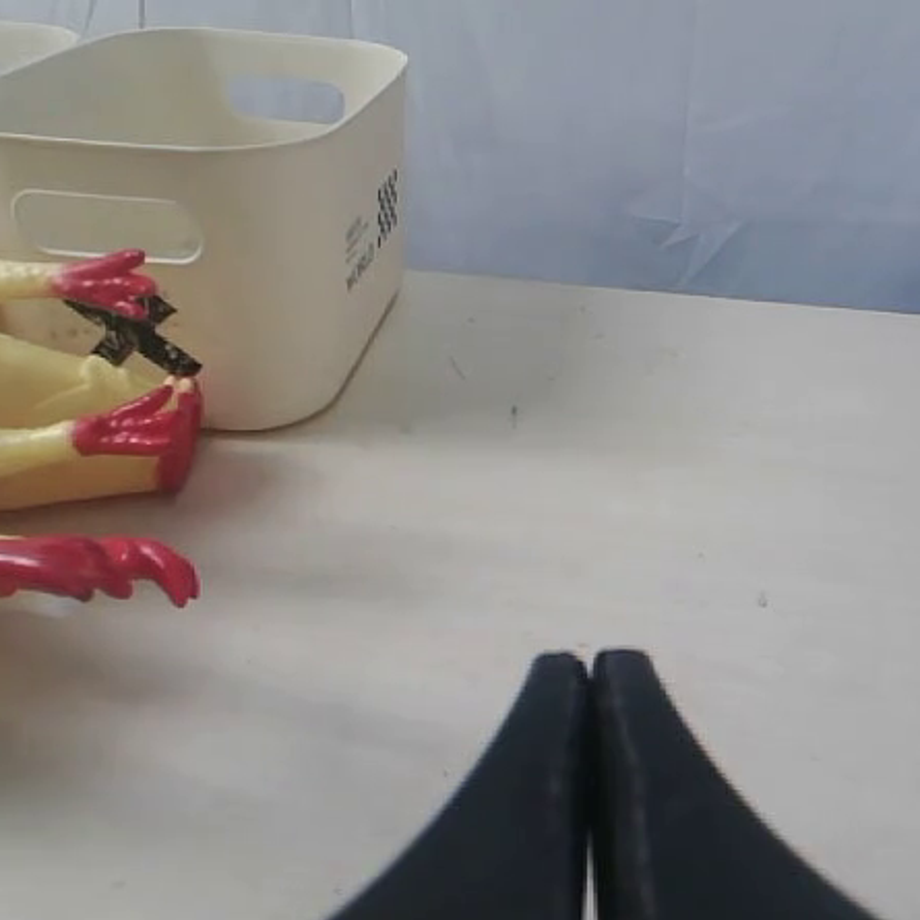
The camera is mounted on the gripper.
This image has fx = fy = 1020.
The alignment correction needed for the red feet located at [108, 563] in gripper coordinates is 5 inches left and 2 inches down.
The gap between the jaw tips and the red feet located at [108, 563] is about 9 inches.
